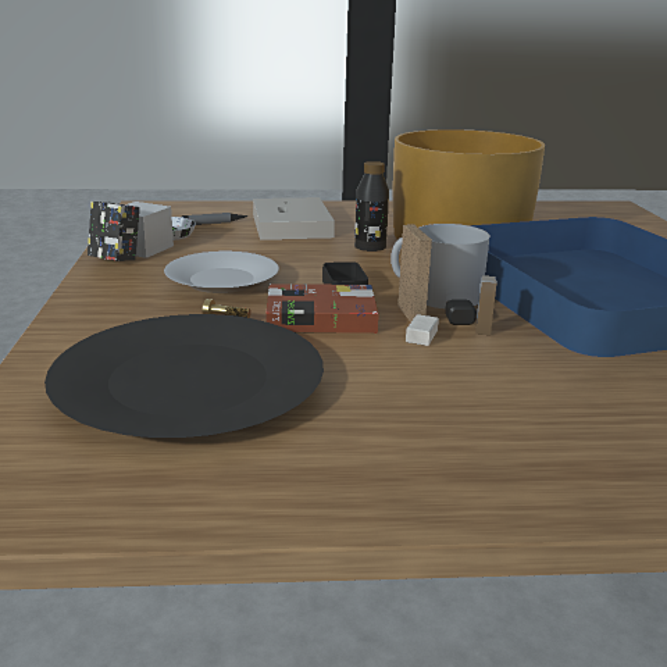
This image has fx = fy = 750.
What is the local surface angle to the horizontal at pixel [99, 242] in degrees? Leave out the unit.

75

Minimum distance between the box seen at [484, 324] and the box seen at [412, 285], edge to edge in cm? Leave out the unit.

5.9

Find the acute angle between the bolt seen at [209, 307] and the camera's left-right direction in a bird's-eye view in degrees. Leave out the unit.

14

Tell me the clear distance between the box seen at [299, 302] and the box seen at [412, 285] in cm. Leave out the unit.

3.3

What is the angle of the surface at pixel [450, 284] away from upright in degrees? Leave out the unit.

2

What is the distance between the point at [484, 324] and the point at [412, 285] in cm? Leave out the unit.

9.4

